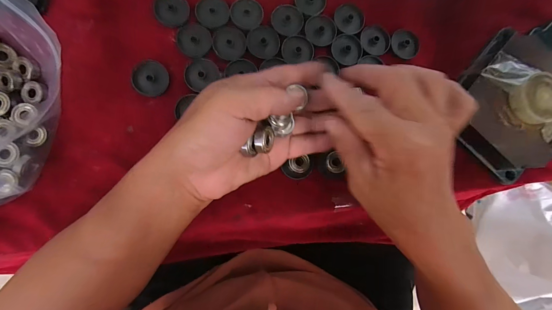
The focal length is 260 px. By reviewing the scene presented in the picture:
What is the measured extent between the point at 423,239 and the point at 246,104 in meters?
0.143

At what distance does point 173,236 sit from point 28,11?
194mm

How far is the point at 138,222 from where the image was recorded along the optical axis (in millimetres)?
178

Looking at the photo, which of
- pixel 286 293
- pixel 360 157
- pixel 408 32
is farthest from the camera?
pixel 286 293

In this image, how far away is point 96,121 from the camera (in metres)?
0.236

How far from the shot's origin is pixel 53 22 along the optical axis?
0.227 metres

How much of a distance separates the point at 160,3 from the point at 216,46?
0.222ft

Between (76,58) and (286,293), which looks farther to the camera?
(286,293)

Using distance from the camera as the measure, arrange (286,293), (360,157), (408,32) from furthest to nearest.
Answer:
(286,293) → (408,32) → (360,157)

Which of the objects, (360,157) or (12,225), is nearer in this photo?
(360,157)

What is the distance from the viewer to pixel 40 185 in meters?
0.223

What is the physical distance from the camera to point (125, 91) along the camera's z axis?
23.8 cm

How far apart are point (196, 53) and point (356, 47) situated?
0.540ft

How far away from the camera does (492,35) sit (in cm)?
29.1

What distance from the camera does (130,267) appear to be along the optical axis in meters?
0.191

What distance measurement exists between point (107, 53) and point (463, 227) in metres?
0.331

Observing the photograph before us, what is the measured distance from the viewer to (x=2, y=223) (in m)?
0.223

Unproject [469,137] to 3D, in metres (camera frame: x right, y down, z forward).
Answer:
(0.203, -0.019, 0.268)

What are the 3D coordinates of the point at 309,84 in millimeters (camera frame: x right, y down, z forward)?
(27, -58, 209)

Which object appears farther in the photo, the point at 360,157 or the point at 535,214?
the point at 535,214

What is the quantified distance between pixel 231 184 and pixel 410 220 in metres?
0.122

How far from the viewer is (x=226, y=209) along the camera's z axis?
0.237 meters

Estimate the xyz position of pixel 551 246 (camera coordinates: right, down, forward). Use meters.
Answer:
(0.593, 0.197, 0.550)
